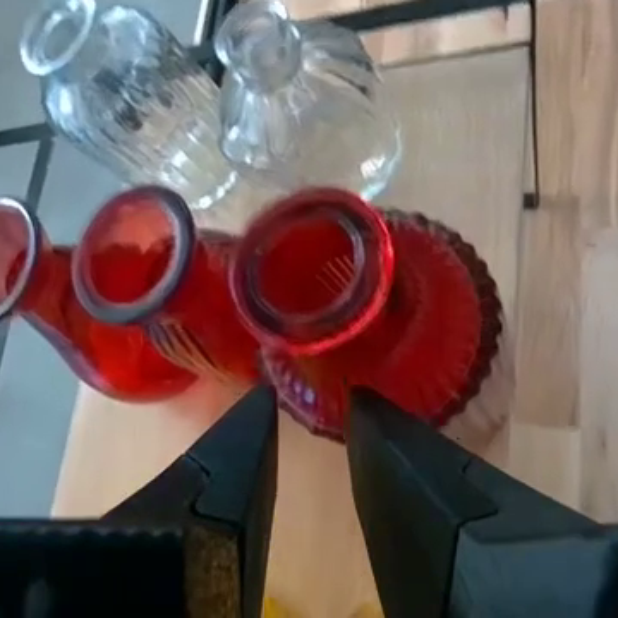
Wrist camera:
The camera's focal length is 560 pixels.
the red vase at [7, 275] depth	17.2 cm
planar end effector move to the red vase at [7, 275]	Left by 9.1 cm; up by 0.8 cm
